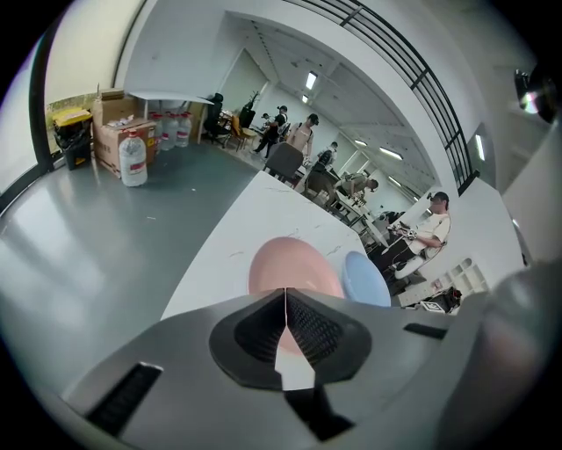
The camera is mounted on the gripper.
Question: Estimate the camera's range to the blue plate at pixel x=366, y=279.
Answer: 0.45m

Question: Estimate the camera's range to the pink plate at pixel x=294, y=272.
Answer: 0.31m

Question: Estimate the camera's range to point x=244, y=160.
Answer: 2.96m

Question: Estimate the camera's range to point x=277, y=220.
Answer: 0.43m

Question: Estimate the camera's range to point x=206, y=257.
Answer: 0.23m

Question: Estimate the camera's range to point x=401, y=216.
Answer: 2.62m

